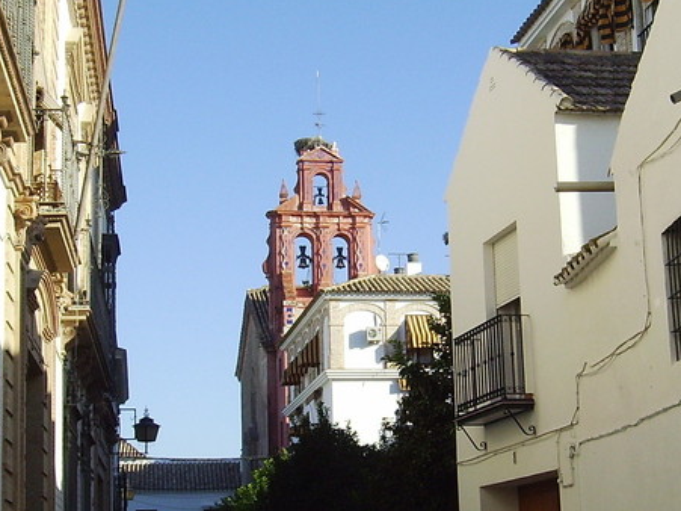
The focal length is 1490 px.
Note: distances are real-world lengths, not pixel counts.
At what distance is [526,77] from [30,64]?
5875 millimetres

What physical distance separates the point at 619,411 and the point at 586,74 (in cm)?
478

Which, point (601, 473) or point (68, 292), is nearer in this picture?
point (601, 473)

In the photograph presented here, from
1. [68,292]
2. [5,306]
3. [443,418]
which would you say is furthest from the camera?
[443,418]

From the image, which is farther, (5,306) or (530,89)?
(530,89)

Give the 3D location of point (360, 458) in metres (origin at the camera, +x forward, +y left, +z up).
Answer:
(44.92, -0.60, -6.14)

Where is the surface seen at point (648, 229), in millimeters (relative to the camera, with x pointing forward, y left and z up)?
(13487, -2797, 239)

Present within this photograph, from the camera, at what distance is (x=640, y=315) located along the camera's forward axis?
541 inches

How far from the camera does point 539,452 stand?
1699 centimetres

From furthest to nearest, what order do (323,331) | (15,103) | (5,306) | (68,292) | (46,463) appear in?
(323,331)
(68,292)
(46,463)
(5,306)
(15,103)

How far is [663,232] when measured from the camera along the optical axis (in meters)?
13.1

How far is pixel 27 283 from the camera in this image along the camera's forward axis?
48.1 ft

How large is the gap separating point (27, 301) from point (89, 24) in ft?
33.7

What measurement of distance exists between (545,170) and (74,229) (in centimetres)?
609

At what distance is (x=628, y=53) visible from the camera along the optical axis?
18.3m

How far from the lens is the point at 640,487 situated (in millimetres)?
13731

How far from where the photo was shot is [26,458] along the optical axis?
628 inches

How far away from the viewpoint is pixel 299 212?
72.5 metres

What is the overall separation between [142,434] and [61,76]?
14362 millimetres

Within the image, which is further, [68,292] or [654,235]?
[68,292]

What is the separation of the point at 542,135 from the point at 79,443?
9.80 metres

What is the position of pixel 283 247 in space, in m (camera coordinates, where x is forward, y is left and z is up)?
(71.87, 2.75, 0.39)

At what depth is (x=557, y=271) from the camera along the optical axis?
648 inches
